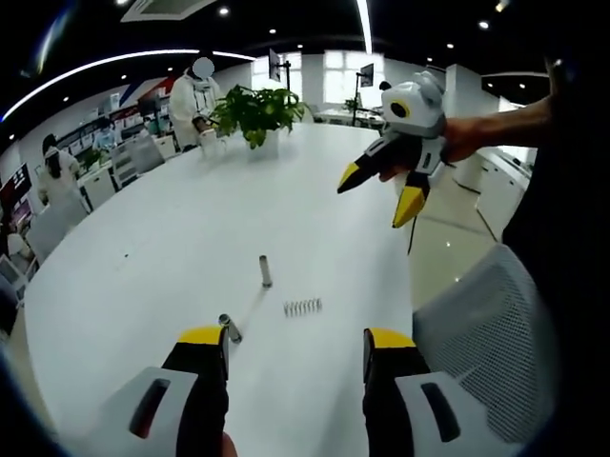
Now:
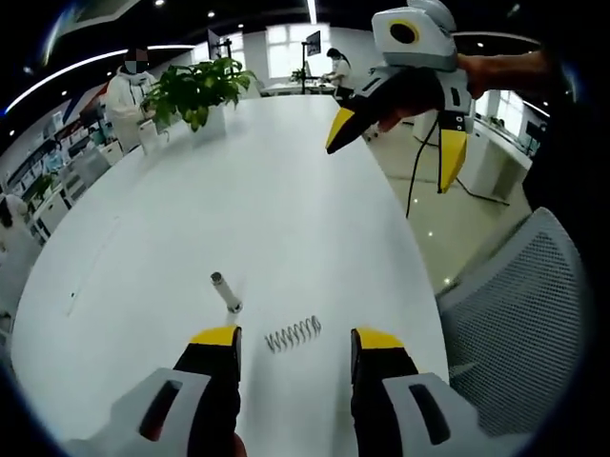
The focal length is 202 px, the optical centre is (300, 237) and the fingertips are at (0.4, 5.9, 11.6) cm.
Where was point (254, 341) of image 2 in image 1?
[276, 306]
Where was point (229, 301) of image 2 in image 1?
[265, 278]
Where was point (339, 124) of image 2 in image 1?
[348, 173]
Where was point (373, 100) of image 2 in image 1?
[374, 159]
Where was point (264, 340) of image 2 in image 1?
[282, 306]
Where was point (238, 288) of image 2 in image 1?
[273, 272]
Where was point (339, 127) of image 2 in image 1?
[348, 176]
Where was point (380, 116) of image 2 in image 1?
[381, 170]
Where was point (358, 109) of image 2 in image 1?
[363, 165]
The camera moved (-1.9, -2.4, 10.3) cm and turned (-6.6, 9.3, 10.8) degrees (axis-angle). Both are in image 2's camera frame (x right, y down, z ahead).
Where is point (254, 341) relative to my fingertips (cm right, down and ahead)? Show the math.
Match in image 1: (276, 306)
Lens distortion: too large to triangulate
Depth ≈ 17.3 cm
Right of the camera ≈ -4.3 cm
Down from the camera ≈ 10.0 cm
From the fingertips = (right, down, depth) - fingertips = (-4.3, 10.0, 17.3) - (0.4, 5.9, 11.6) = (-4.7, 4.1, 5.7) cm
Between the fingers? no
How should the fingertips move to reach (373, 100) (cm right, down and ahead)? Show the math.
Match in image 1: (374, 159)
Lens distortion: too large to triangulate
Depth ≈ 15.2 cm
Right of the camera ≈ 7.0 cm
Down from the camera ≈ -13.1 cm
From the fingertips = (right, down, depth) - fingertips = (7.0, -13.1, 15.2) - (0.4, 5.9, 11.6) = (6.6, -19.0, 3.6) cm
Between the fingers? no
